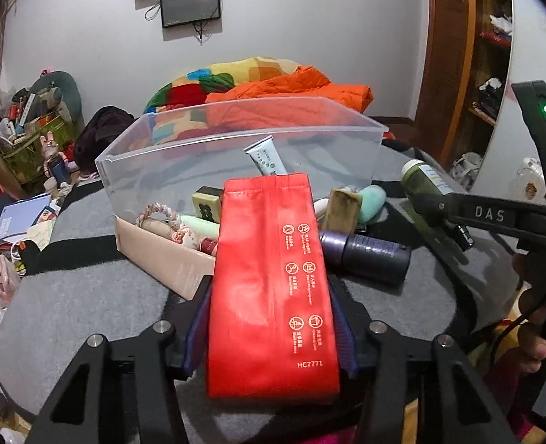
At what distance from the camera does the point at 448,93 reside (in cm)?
145.4

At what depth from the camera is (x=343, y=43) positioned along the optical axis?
147.5 cm

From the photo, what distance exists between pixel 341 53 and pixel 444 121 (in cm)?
110.3

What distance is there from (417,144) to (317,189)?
2.306 meters

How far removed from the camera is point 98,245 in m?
0.178

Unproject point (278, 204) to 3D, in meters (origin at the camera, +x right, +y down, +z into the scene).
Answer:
(0.003, -0.010, 0.132)

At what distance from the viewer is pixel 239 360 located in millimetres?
82

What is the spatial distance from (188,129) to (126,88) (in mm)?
1633

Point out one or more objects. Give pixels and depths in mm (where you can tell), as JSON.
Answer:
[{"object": "clear plastic bin", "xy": [231, 140]}, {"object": "flat red foil pouch", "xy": [270, 280], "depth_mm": 104}, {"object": "beige box", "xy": [162, 252], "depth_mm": 149}, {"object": "mahjong tile", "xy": [206, 202], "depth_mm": 179}, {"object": "toothpaste tube", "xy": [266, 158], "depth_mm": 175}, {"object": "purple bottle", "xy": [368, 255], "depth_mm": 139}]

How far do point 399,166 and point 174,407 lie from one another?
1.098ft

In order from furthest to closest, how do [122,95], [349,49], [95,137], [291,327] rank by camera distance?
[349,49] → [122,95] → [95,137] → [291,327]

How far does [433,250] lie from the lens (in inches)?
6.65

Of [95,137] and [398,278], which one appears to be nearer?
[398,278]

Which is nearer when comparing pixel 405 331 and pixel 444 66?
pixel 405 331

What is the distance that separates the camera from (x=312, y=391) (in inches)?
2.85

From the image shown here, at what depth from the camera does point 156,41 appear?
3.788 feet

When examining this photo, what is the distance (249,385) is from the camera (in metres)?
0.075

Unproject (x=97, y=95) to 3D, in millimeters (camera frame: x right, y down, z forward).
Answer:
(-1313, -944, 1233)
